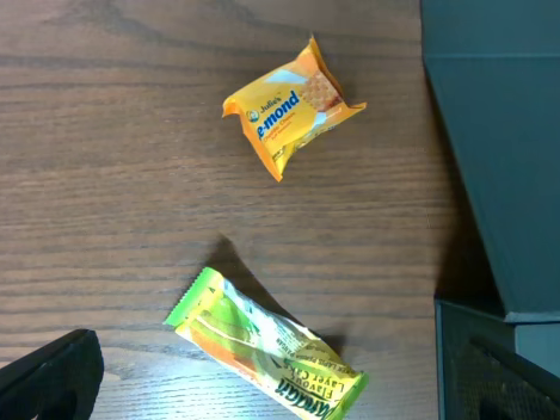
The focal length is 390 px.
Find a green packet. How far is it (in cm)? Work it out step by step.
Pixel: (269, 350)
Edge pixels: (187, 293), (350, 405)
Size in the image = sqrt((350 - 187)^2 + (405 - 293)^2) = 198 px
Actual size: about 11.6 cm
Distance from the camera = focal length * actual size / size in the image = 390 * 11.6 / 198 = 22.8 cm
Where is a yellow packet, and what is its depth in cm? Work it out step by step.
Pixel: (290, 106)
Edge pixels: (251, 141), (331, 75)
Size in the image = sqrt((331 - 251)^2 + (141 - 75)^2) = 104 px
Actual size: about 6.4 cm
Distance from the camera = focal length * actual size / size in the image = 390 * 6.4 / 104 = 24.0 cm
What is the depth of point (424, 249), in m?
0.259
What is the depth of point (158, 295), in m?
0.254
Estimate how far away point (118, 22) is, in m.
0.266
